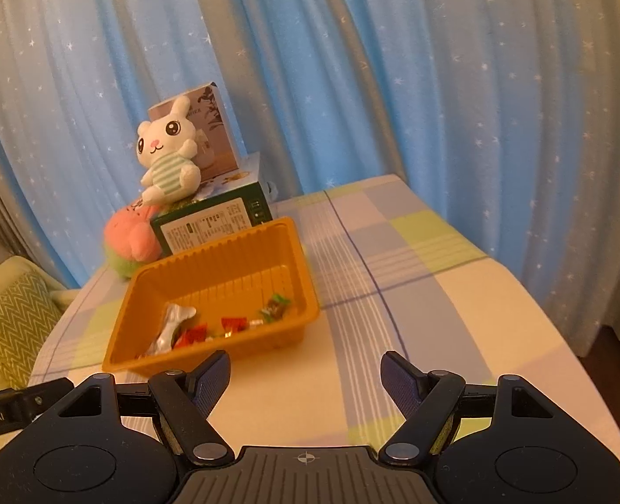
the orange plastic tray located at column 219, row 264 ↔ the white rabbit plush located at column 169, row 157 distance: 20.9 centimetres
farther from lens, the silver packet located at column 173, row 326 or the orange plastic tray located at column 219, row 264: the orange plastic tray
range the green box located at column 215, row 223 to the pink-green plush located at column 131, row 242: 19.3 centimetres
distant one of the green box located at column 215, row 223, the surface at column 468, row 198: the surface at column 468, row 198
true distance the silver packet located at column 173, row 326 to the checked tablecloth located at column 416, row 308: 31.8 centimetres
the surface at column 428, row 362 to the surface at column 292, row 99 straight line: 66.9 centimetres
